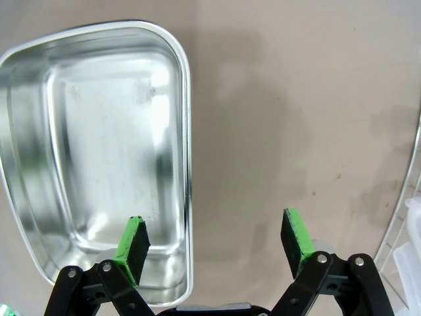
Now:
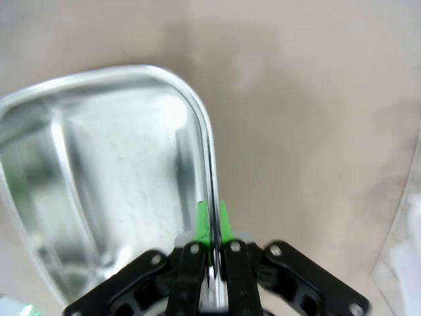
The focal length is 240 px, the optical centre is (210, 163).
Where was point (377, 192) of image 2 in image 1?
[374, 196]
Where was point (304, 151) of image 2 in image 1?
[306, 151]
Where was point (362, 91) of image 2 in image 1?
[363, 93]
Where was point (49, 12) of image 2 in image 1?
out of view
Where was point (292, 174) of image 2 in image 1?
[293, 175]
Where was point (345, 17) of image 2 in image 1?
[351, 21]
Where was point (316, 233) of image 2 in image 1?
[313, 236]
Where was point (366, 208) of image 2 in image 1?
[363, 211]
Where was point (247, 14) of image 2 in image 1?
[257, 10]
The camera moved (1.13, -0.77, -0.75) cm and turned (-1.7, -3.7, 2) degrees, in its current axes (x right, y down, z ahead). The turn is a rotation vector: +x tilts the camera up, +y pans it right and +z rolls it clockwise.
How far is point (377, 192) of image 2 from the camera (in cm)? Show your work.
In image 1: (374, 196)
Lens distortion: too large to triangulate
Estimated depth ~ 19.0 cm
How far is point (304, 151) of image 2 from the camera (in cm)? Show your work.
In image 1: (306, 151)
Lens distortion: too large to triangulate
Estimated depth ~ 17.6 cm
